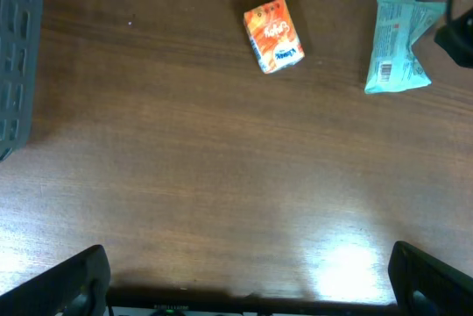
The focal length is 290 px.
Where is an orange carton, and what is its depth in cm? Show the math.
Pixel: (271, 29)
Opposite edges: (251, 44), (294, 28)
Span in the image = √((294 - 251)² + (44 - 28)²) = 46 px
Physical span ≈ 5.5 cm
Depth = focal length · physical span / span in the image = 290 · 5.5 / 46 = 34.7 cm
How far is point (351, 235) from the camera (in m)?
0.425
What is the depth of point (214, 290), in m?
0.402
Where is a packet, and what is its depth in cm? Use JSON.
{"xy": [406, 17], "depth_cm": 36.0}
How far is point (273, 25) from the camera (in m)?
0.340
